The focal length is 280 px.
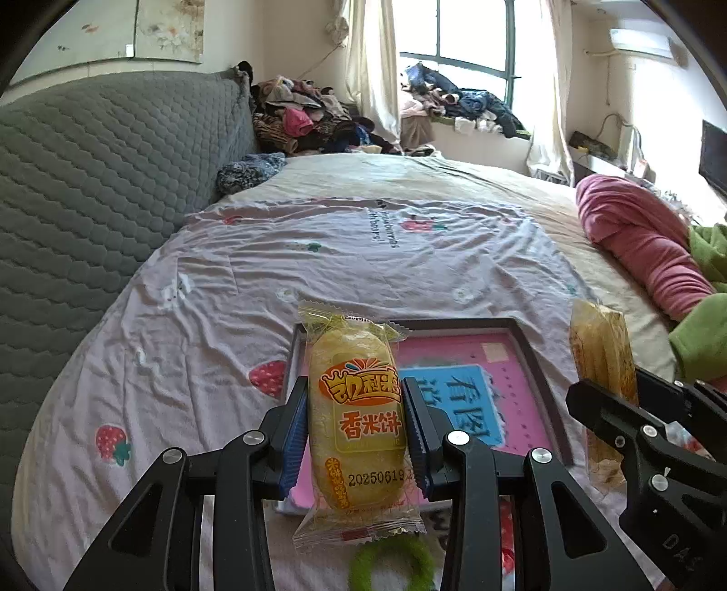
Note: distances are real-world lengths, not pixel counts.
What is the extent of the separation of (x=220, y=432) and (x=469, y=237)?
574mm

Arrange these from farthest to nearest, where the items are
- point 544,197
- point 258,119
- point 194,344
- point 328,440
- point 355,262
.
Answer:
point 258,119 → point 544,197 → point 355,262 → point 194,344 → point 328,440

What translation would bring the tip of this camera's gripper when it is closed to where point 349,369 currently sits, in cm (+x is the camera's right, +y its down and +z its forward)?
(-0.4, -1.2, -2.2)

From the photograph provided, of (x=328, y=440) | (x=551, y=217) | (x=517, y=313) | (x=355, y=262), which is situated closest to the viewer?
(x=328, y=440)

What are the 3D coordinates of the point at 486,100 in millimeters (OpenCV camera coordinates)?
(1208, -1999, 1894)

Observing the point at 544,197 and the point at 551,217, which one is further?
the point at 544,197

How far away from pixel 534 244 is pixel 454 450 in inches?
25.81

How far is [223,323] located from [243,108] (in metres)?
1.227

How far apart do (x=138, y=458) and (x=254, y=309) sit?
0.886 ft

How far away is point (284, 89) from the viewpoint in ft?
4.239

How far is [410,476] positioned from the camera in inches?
3.58

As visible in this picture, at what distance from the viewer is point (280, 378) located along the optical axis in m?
0.323

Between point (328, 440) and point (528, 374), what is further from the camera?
point (528, 374)

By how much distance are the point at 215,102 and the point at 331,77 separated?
136.1 cm

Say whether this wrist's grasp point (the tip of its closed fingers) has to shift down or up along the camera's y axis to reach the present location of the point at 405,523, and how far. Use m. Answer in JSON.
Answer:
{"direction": "down", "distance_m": 0.050}

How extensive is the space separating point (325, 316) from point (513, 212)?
80.2 centimetres

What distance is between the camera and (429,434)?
0.266ft

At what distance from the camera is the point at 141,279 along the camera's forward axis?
16.96 inches

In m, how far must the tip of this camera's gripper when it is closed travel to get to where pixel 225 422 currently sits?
0.225

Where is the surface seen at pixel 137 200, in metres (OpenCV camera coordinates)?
(-0.579, -0.291, 0.519)

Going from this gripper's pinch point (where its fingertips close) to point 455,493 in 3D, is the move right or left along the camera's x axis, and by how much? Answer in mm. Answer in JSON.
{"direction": "right", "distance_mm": 28}

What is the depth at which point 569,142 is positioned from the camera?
1846mm

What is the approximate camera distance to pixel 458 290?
1.404 ft

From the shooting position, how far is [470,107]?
6.358ft

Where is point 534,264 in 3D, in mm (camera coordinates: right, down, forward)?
(361, -98, 494)

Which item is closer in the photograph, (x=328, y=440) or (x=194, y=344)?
(x=328, y=440)

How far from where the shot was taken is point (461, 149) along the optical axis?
216.9 centimetres
